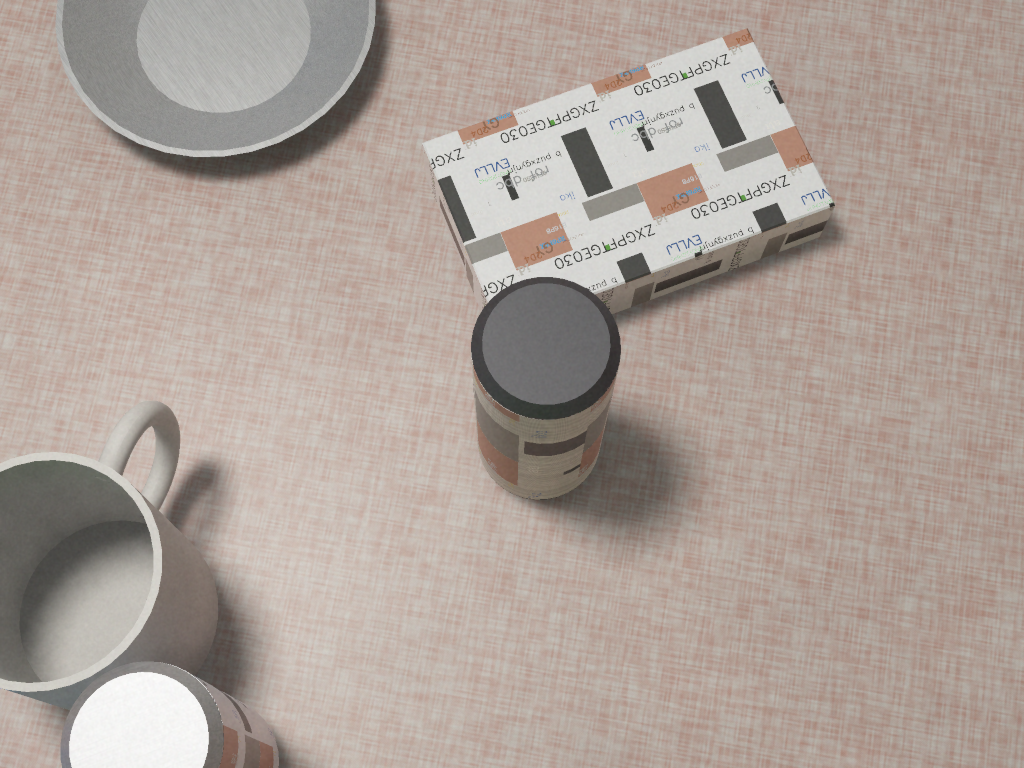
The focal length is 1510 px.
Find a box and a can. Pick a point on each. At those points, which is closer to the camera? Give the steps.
Box: pixel (632, 180), depth ≈ 65.2 cm
Can: pixel (543, 384), depth ≈ 52.3 cm
Depths: 52.3 < 65.2
Closer: can
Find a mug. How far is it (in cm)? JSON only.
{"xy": [97, 567], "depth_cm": 63.5}
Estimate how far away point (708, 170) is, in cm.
65.4
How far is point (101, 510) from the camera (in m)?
0.621
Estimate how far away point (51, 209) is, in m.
0.687
